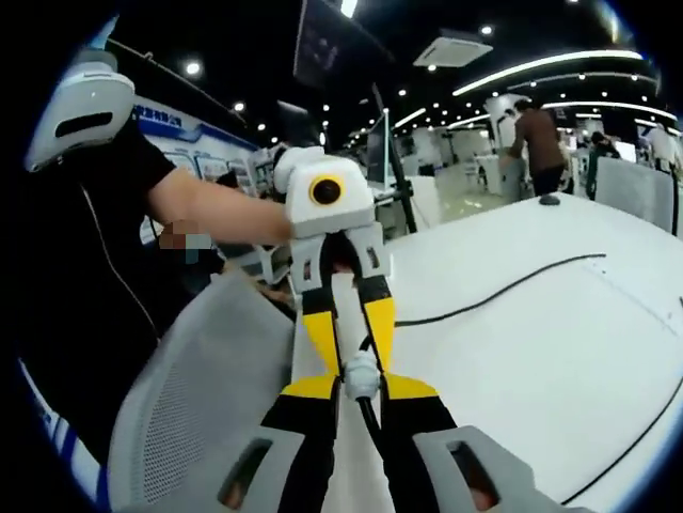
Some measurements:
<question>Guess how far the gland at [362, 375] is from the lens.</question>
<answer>4.4in</answer>
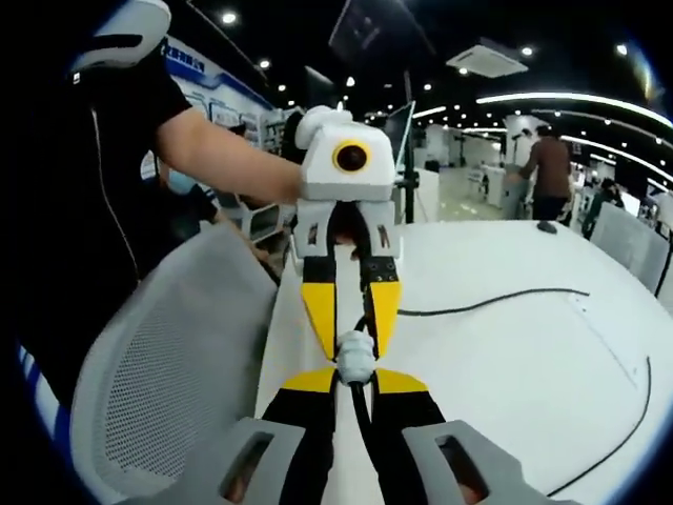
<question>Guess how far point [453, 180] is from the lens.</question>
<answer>176.8in</answer>
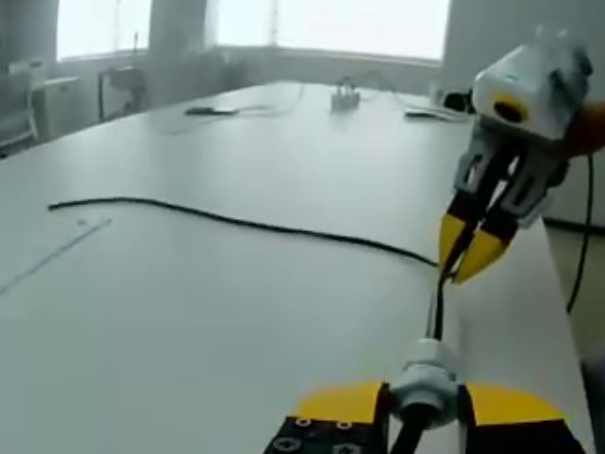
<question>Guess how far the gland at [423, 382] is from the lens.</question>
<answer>4.1in</answer>
